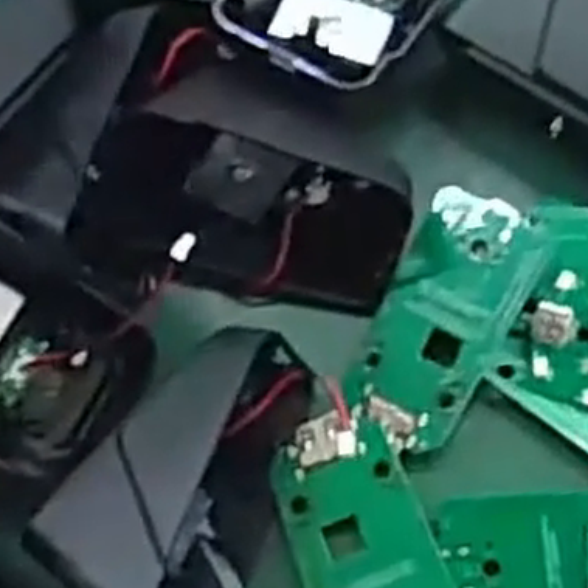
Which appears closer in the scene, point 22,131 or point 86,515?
point 86,515

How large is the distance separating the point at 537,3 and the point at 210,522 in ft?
0.48

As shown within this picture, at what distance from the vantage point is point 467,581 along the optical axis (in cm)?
27.1

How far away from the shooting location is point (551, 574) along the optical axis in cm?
27.1

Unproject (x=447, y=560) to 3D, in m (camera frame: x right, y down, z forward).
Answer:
(0.035, 0.060, 0.272)

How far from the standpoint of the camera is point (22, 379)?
0.29 metres

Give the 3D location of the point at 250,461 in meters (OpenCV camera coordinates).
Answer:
(-0.010, 0.039, 0.286)

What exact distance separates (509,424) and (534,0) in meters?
0.10

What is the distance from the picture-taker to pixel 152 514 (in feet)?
0.80

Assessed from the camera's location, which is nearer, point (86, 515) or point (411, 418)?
point (86, 515)

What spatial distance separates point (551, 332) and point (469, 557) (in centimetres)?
5.5

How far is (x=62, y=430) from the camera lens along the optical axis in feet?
0.96

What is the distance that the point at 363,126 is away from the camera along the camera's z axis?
295mm

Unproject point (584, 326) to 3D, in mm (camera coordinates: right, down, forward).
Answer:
(69, 8, 279)

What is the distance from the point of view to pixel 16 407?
0.942 feet

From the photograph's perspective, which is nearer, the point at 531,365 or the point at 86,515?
the point at 86,515

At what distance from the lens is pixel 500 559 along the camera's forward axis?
0.27 meters

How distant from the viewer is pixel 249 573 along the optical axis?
0.920 ft

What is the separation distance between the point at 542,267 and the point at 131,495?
107mm

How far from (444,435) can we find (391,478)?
0.62 inches

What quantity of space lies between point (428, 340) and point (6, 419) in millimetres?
100
